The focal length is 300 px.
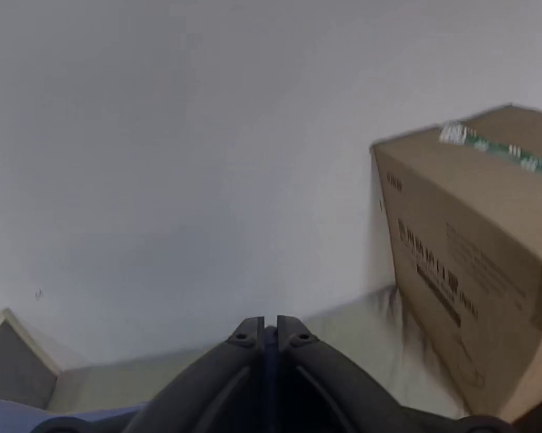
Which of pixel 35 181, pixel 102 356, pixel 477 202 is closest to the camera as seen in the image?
pixel 477 202

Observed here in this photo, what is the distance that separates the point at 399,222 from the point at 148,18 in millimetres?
837

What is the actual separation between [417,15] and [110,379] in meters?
1.589

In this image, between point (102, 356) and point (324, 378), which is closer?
point (324, 378)

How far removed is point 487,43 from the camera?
626 mm

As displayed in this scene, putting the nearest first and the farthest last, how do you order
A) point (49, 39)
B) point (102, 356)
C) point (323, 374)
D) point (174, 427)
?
point (174, 427)
point (323, 374)
point (49, 39)
point (102, 356)

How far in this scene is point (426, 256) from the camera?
2.087 ft

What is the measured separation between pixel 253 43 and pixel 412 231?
59.9 centimetres

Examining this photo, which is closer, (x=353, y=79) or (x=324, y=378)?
(x=324, y=378)

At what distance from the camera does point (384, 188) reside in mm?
793

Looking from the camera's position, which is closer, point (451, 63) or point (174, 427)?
point (174, 427)

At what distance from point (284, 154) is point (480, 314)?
580mm

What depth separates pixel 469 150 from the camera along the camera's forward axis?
0.550m

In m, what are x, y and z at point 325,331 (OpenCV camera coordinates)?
(0.175, 0.371, 0.896)

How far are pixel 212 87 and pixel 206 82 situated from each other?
20 mm

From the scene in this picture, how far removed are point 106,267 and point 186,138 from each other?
506 mm

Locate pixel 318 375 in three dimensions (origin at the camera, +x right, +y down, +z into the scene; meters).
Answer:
(0.013, 0.044, 0.073)

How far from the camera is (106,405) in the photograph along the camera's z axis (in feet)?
2.704

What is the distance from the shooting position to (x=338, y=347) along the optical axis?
82.8cm

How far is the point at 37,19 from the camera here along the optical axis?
521 millimetres

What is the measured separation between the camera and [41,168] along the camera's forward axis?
0.707 meters

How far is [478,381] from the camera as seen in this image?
0.461 m

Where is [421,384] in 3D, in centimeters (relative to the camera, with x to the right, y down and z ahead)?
(38.0, 43.4, 61.6)
